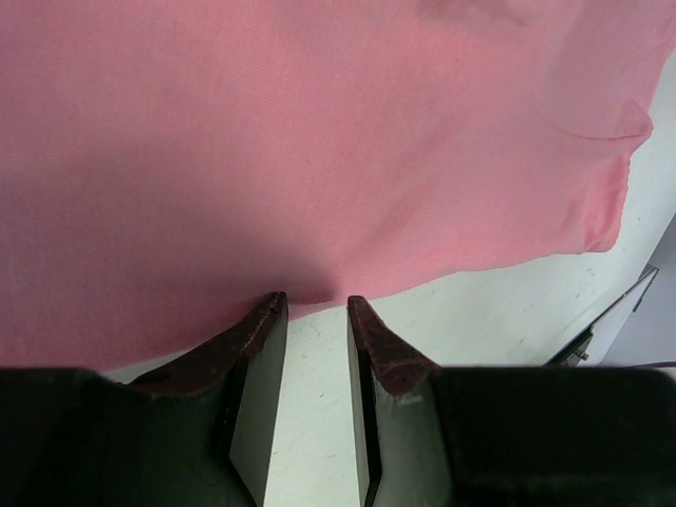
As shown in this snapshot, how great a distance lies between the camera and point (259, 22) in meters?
0.095

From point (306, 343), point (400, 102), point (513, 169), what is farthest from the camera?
point (513, 169)

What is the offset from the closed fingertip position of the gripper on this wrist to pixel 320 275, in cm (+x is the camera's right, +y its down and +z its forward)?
(0.2, -1.0, 0.1)

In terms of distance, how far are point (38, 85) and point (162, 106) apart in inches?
0.89

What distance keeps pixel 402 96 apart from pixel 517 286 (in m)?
0.207

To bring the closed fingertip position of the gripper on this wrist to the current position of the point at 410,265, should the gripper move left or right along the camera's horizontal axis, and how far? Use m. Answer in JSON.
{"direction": "right", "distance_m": 0.041}

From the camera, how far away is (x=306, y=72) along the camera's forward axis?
10.9 centimetres

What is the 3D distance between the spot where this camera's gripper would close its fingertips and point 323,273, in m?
0.012

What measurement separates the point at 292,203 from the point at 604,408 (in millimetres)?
105

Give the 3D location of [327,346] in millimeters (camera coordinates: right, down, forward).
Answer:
(-1, 40, 185)

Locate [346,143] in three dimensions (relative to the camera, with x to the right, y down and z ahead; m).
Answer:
(0.005, -0.036, 0.129)

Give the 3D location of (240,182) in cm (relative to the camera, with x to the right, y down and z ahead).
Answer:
(-2.5, -2.1, 11.4)

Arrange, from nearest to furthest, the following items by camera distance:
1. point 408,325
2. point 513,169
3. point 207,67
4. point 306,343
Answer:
1. point 207,67
2. point 306,343
3. point 513,169
4. point 408,325

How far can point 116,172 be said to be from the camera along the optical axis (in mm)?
93

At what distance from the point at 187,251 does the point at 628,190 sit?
1.237 ft

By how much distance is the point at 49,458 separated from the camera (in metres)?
0.034

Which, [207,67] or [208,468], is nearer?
[208,468]

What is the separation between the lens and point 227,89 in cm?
9.8

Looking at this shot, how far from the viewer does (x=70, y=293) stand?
0.328 feet

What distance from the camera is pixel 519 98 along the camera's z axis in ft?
0.582

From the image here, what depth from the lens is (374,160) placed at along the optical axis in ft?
0.453

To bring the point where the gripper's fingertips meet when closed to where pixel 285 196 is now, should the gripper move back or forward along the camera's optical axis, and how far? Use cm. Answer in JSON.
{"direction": "back", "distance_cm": 2.4}

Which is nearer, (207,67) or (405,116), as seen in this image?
(207,67)

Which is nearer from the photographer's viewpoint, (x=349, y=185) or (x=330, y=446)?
(x=349, y=185)

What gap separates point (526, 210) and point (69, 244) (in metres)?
0.215

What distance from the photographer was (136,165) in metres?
0.095

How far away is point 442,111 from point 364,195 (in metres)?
0.042
